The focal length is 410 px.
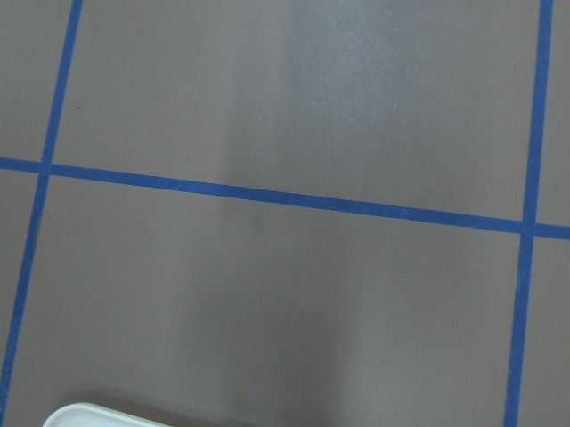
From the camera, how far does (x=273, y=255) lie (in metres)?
0.334

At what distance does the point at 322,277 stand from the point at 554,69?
0.249 meters

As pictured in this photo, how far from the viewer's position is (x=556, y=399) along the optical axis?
305 mm

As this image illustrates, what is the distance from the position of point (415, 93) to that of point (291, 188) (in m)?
0.127

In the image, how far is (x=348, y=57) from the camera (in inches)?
13.50

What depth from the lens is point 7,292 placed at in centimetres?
35.2

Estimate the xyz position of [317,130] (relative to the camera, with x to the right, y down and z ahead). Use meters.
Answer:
(0.027, -0.068, 0.340)

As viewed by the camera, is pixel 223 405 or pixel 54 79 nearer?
pixel 223 405

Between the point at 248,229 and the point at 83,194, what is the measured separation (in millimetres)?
147

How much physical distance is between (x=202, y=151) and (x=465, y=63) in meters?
0.228

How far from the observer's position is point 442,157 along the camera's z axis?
1.079 feet

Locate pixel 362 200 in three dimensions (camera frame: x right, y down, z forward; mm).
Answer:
(63, -9, 332)

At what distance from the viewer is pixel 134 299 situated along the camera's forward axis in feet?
1.121

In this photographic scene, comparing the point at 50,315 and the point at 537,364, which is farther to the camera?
the point at 50,315

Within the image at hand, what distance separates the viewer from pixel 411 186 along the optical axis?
32.9cm

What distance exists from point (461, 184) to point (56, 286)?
13.61 inches

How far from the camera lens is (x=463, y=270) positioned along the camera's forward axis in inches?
12.60

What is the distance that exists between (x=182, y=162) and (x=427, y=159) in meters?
0.202

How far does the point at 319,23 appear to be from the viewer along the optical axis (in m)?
0.348

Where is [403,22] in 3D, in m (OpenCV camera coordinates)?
(0.098, -0.158, 0.341)

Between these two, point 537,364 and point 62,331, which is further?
point 62,331
